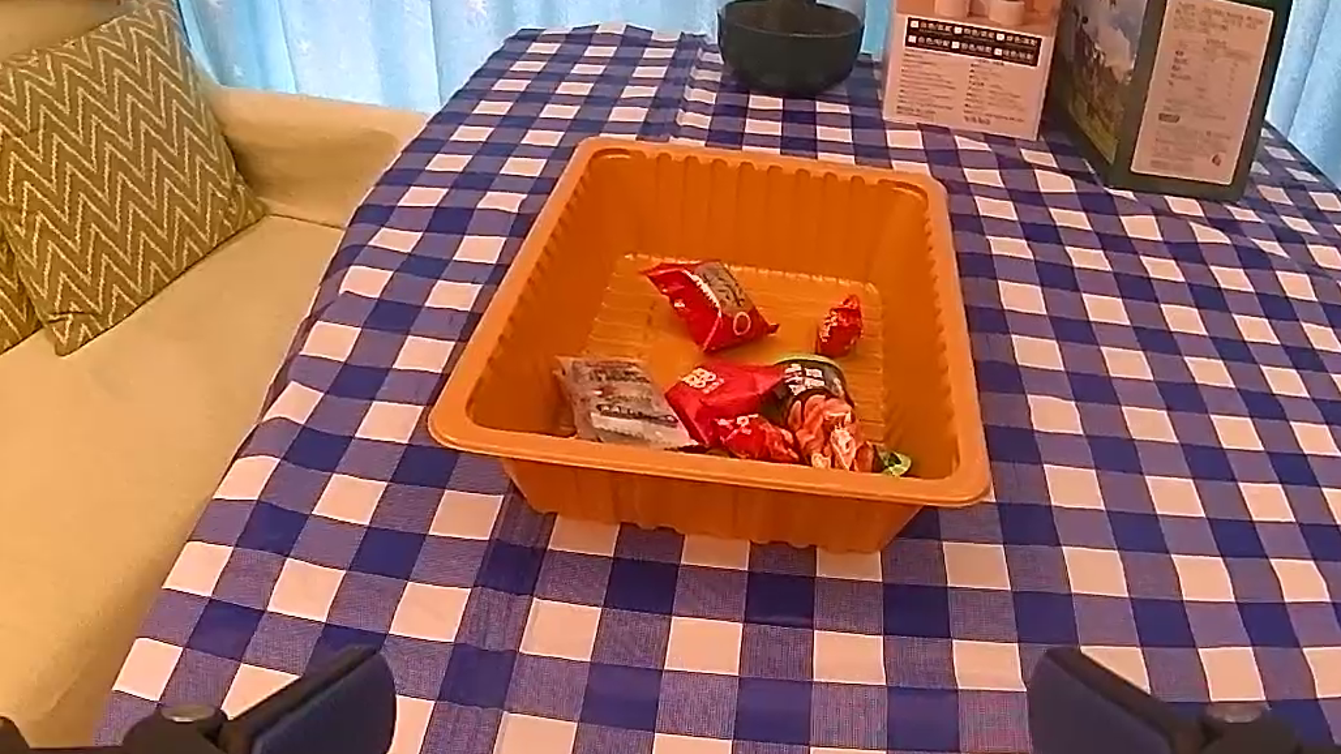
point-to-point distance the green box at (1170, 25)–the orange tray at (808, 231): 13 inches
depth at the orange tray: 22 inches
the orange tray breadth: 8 inches
